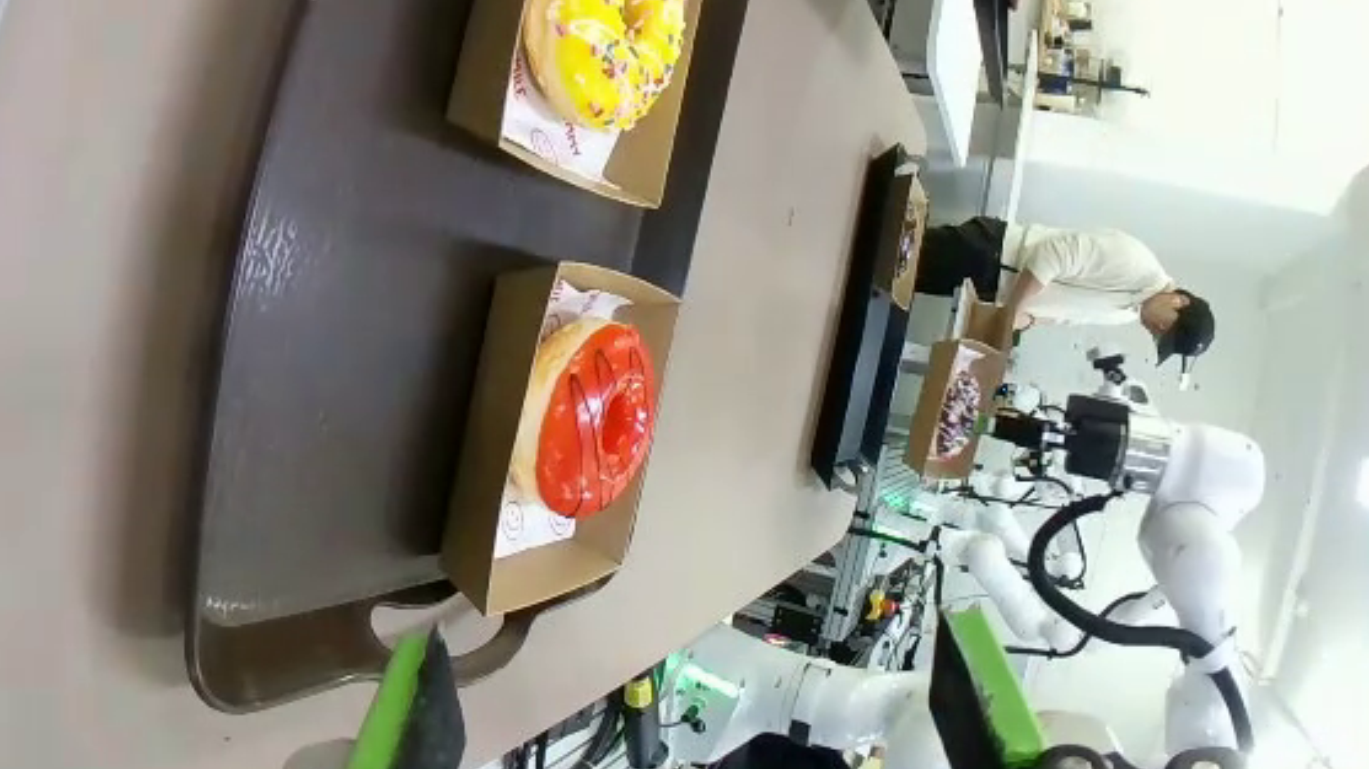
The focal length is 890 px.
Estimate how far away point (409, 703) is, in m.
0.107
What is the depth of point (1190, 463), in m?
0.878
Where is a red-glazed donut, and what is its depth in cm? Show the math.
Position in the image: (588, 418)
Endpoints: (564, 515), (612, 322)
Size in the image = √((612 − 564)² + (515 − 322)²) = 199 px
Physical size ≈ 9.1 cm
Depth = focal length × physical size ÷ size in the image = 890 × 9.1 ÷ 199 = 40.7 cm
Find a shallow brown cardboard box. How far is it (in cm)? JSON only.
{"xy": [642, 151], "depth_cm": 40.4}
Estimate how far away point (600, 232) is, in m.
0.443
